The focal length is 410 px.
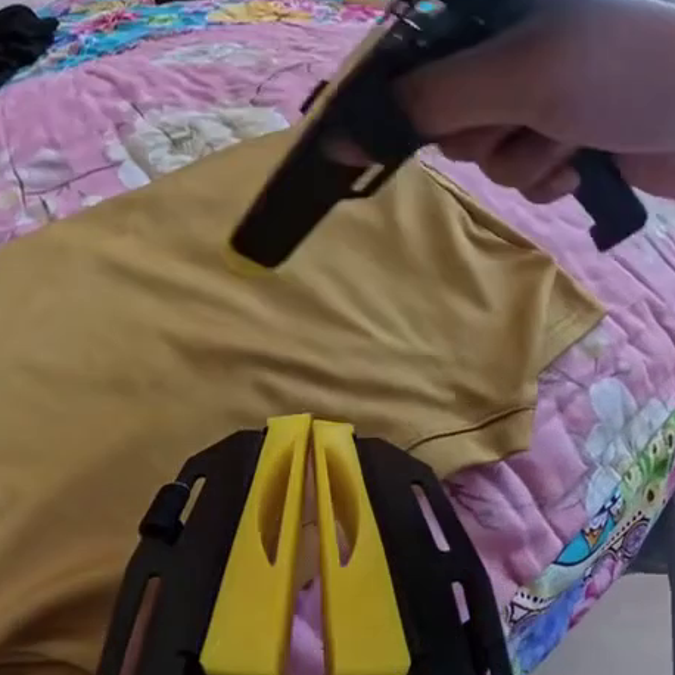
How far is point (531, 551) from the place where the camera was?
0.705 ft

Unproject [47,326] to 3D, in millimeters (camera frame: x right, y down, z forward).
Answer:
(-206, -16, 256)

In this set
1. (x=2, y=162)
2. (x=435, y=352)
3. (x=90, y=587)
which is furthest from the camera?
(x=2, y=162)

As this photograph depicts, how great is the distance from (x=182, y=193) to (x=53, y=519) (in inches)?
11.43

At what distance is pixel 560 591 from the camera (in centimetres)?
22.2

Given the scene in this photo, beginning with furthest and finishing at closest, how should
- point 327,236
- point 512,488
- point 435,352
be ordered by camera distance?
1. point 327,236
2. point 435,352
3. point 512,488

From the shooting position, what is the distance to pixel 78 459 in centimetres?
20.1

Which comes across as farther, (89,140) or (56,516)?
(89,140)

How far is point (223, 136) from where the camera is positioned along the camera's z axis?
43.9 cm

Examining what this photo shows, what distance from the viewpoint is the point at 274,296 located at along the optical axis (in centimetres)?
28.3

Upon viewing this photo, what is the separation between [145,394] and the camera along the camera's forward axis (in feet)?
0.76

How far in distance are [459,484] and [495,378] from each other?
81mm

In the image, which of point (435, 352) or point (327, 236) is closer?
point (435, 352)

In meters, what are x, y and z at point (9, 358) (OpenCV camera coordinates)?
(-0.227, 0.005, 0.234)

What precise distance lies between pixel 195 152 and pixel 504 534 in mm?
454

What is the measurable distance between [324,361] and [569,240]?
305mm

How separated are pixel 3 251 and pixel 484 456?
0.42 m

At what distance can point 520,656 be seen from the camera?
0.21m

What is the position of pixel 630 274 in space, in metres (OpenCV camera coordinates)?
(0.308, -0.079, 0.379)

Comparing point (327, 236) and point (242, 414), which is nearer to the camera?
point (242, 414)

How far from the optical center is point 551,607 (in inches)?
9.19

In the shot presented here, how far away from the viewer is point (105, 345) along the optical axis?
25.1 centimetres

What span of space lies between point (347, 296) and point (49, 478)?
0.730ft
